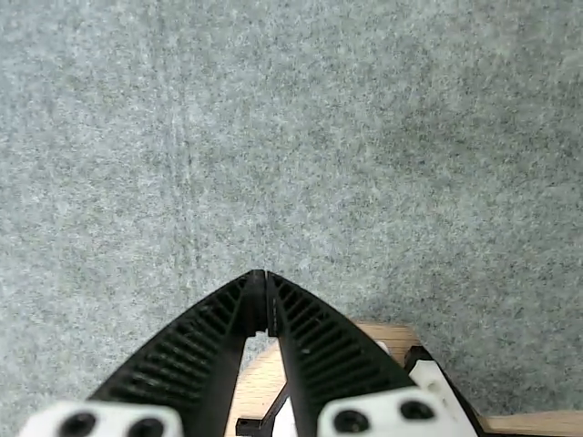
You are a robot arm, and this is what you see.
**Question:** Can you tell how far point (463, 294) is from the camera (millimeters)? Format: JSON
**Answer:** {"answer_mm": 209}

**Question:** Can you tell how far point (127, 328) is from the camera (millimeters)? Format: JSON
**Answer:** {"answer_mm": 240}

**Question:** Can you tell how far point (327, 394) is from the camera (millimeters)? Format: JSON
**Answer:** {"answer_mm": 81}

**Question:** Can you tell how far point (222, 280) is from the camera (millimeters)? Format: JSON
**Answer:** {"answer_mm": 226}

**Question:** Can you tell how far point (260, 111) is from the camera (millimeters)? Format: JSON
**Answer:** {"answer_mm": 205}

